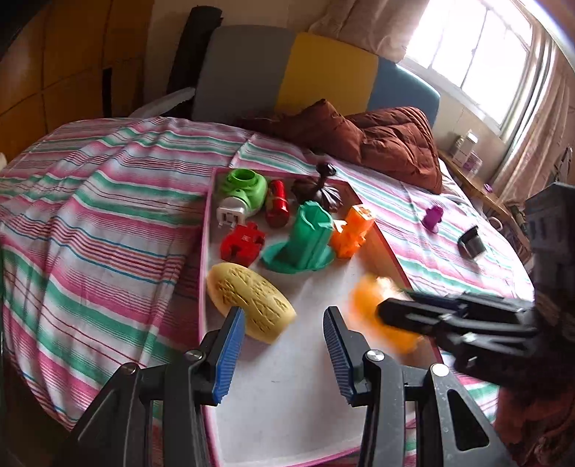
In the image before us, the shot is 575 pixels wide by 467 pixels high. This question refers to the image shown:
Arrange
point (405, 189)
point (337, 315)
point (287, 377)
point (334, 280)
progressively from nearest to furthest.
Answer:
1. point (337, 315)
2. point (287, 377)
3. point (334, 280)
4. point (405, 189)

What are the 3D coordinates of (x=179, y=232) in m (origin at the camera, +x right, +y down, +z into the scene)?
(-0.112, -0.002, 0.218)

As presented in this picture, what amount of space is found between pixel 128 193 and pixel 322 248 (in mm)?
254

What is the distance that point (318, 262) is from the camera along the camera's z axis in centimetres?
21.6

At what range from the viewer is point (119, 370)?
0.055 meters

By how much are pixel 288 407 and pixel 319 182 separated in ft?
0.747

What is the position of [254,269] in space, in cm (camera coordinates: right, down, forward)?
(-3.0, 3.3, 20.3)

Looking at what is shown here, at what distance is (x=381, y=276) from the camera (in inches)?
9.24

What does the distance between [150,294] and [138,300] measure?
0.49 inches

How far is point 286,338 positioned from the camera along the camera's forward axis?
163mm

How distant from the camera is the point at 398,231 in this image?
1.072 ft

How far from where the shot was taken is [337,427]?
11.6cm

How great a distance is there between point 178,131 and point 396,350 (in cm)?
50.4

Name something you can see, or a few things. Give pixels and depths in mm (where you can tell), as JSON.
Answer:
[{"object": "green ring", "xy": [244, 190]}, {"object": "pink-rimmed white tray", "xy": [381, 241], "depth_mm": 242}, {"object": "teal holder", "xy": [307, 239], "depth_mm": 187}, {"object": "black cup", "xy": [472, 242], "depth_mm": 350}, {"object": "orange block", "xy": [354, 231], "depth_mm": 217}]

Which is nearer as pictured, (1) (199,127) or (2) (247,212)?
(2) (247,212)

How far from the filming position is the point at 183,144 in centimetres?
35.9

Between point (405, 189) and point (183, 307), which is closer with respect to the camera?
point (183, 307)

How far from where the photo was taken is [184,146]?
1.162ft
